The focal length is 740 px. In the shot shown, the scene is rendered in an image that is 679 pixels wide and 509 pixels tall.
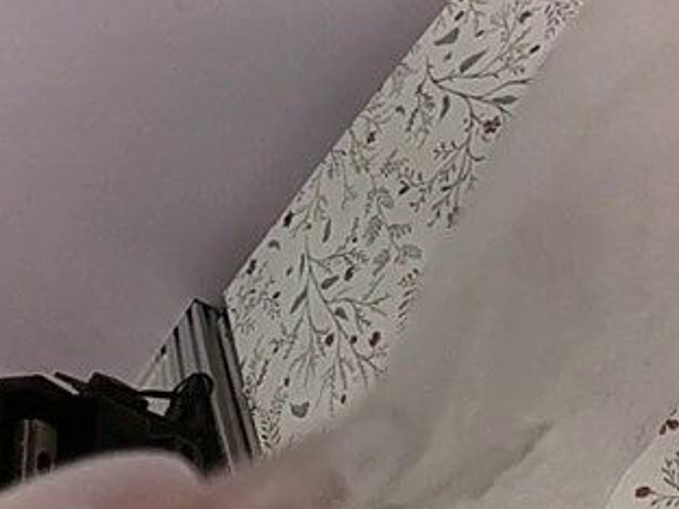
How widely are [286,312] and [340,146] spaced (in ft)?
0.570

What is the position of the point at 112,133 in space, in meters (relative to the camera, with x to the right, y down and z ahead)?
(-0.229, -0.116, 0.712)

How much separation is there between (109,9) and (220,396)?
376 mm

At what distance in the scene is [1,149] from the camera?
2.258ft

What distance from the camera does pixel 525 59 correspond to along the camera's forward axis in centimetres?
53.6

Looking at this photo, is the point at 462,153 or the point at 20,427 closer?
the point at 20,427

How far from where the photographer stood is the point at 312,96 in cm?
75.0

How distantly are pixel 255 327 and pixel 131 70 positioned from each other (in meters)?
0.273

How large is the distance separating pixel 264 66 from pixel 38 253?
0.311 m

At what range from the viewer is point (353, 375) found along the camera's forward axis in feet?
1.753

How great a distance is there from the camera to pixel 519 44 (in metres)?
0.552

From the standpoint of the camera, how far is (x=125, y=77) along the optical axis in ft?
2.258

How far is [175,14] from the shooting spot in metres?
0.672

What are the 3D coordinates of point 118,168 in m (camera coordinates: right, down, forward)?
(-0.226, -0.084, 0.732)

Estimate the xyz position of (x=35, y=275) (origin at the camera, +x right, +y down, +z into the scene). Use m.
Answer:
(-0.331, 0.026, 0.764)

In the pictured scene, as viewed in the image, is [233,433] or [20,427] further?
[233,433]

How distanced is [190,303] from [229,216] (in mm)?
116

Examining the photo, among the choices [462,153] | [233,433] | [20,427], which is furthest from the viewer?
[233,433]

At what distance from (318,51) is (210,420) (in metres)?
0.376

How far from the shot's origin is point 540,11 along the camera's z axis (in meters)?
0.547

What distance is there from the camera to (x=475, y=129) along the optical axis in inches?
21.56

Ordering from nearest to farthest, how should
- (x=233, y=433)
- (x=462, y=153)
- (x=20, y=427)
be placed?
(x=20, y=427) < (x=462, y=153) < (x=233, y=433)
